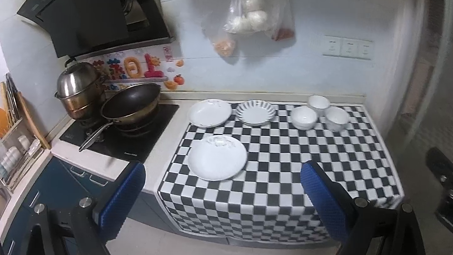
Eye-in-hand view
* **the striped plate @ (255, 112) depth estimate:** 869 mm
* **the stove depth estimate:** 848 mm
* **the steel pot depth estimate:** 767 mm
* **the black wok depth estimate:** 914 mm
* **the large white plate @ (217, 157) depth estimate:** 696 mm
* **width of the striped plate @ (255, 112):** 180 mm
